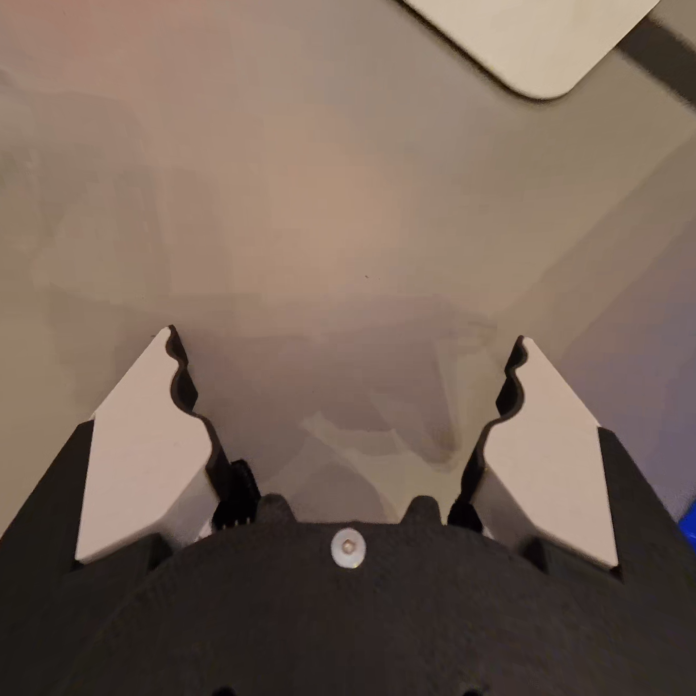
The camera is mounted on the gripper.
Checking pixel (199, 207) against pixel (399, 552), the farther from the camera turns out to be pixel (199, 207).
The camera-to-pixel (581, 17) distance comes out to 7.4 inches.
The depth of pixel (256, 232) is 5.9 inches.
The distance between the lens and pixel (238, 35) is 6.7 inches.
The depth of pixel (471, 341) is 5.8 inches.
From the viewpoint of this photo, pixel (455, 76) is 7.0 inches away.
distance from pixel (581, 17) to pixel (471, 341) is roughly 9.1 inches
